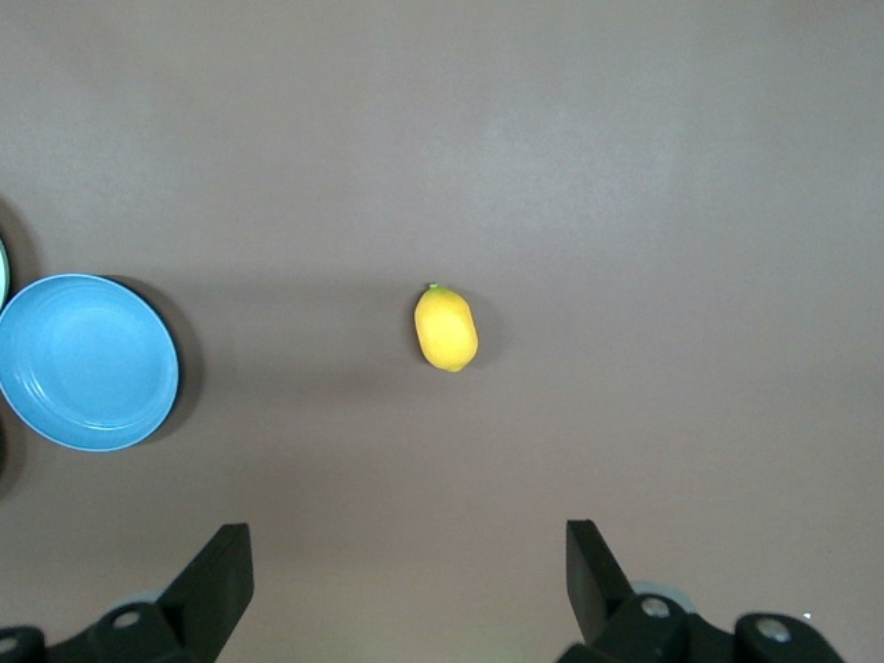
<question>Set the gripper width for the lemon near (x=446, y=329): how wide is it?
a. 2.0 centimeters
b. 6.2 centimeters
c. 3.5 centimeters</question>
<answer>b</answer>
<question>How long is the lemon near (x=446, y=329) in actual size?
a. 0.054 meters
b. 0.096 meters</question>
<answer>b</answer>
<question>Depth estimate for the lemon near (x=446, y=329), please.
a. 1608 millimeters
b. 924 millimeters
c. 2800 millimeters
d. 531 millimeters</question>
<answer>d</answer>
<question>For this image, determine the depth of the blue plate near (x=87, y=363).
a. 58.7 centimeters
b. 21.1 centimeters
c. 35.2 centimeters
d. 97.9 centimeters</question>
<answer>a</answer>
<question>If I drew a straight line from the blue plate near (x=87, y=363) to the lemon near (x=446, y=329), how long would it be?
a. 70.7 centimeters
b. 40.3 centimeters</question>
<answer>b</answer>
